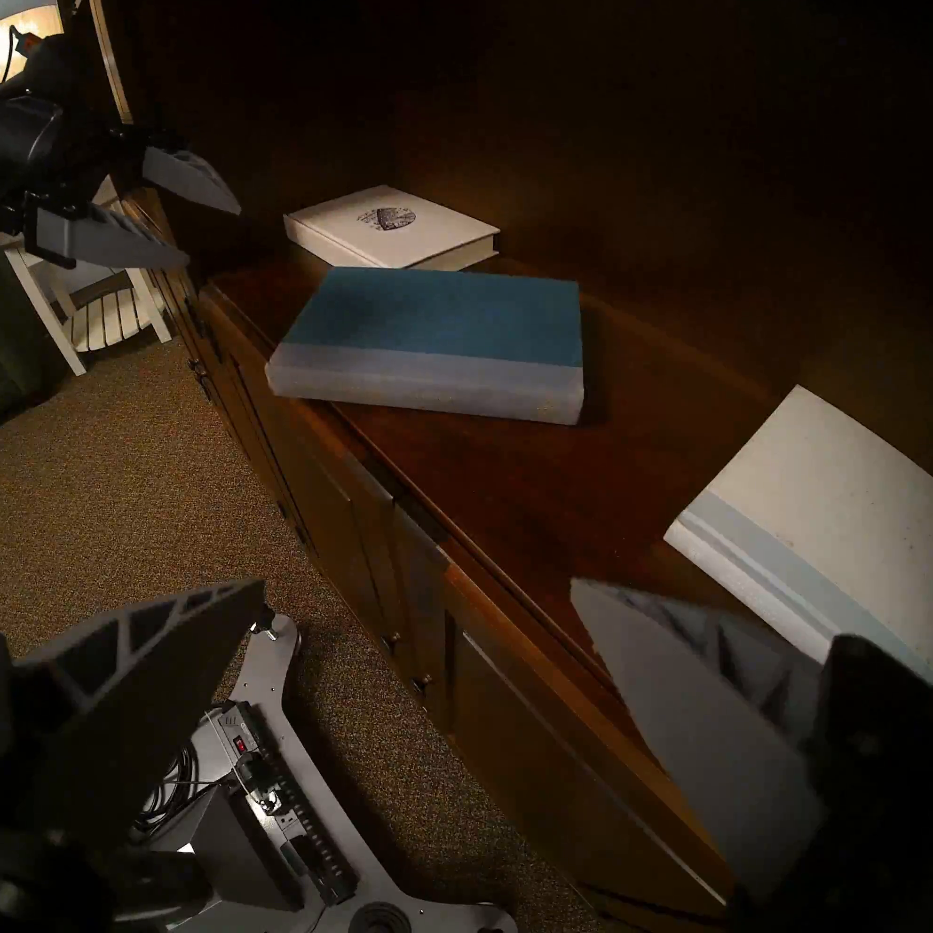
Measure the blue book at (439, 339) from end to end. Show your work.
Physical size ≈ 23.8 cm
Opposite edges: (292, 325), (581, 354)
Size in pixels = √((581 - 292)² + (354 - 325)²) = 290 px
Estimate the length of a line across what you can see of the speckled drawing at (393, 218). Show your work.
Physical size ≈ 7.1 cm
Opposite edges: (357, 218), (415, 218)
Size in pixels = 415 - 357 = 58 px
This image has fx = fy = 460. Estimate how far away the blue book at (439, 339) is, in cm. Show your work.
Distance = focal length · physical size / size in pixels = 460 · 23.8 / 290 = 37.8 cm
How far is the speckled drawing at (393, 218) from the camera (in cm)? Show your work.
Distance = focal length · physical size / size in pixels = 460 · 7.1 / 58 = 56.3 cm
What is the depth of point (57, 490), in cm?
134.9
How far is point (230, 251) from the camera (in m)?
0.54
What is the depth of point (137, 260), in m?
0.23
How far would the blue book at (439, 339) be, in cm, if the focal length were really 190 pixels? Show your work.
Distance = focal length · physical size / size in pixels = 190 · 23.8 / 290 = 15.6 cm
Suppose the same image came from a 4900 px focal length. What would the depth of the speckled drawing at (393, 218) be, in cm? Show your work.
Distance = focal length · physical size / size in pixels = 4900 · 7.1 / 58 = 599.8 cm
